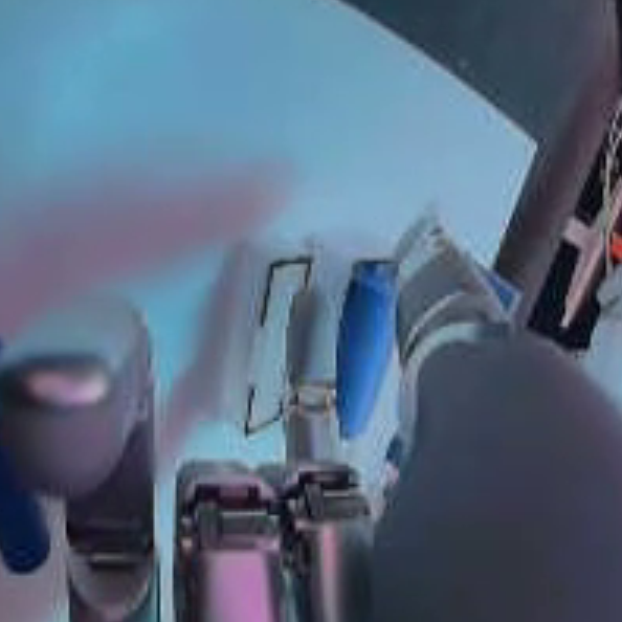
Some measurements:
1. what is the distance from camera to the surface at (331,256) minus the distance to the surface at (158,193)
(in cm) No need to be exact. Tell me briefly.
About 6 cm further away.
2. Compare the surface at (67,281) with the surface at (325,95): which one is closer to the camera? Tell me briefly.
The surface at (67,281) is nearer.
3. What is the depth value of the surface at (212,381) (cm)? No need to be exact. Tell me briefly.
Estimated at 14 cm.
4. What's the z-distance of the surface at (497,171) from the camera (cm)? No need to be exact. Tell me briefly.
It's roughly 27 cm from the lens.
